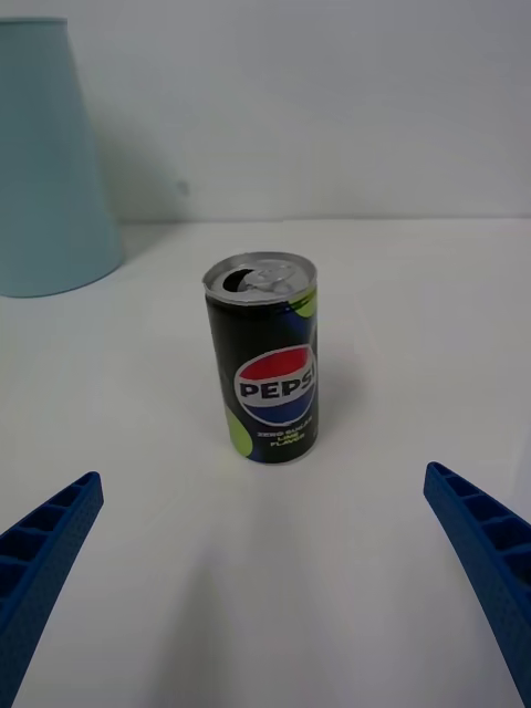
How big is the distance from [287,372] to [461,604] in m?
0.118

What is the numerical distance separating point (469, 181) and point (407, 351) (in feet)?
1.015

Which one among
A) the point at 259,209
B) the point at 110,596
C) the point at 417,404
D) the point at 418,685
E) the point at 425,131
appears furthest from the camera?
the point at 259,209

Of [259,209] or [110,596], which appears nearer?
[110,596]

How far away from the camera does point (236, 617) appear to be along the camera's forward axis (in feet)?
0.573

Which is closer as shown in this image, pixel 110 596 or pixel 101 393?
pixel 110 596

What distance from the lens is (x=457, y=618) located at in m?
0.167

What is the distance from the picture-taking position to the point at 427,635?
16.3cm

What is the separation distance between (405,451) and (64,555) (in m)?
0.182

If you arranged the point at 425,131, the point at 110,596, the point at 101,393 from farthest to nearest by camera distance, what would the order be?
the point at 425,131
the point at 101,393
the point at 110,596

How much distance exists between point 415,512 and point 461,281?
0.263 meters

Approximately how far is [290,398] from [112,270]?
34.2 centimetres

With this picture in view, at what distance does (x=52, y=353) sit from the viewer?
352 millimetres

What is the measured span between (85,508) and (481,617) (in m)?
0.154

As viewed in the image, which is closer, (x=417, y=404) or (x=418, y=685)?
(x=418, y=685)

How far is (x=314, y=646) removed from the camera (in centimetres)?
16.4

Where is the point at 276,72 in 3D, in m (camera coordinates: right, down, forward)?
(0.017, -0.316, 0.476)

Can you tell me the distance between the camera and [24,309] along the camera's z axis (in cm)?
42.2

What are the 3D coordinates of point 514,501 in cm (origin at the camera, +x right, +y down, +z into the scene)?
(12.2, 6.9, 20.7)

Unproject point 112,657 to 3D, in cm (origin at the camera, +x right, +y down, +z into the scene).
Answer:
(-5.8, 11.6, 16.6)

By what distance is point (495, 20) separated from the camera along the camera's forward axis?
1.372 ft

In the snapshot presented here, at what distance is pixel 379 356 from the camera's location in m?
0.312

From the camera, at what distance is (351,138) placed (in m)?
0.502
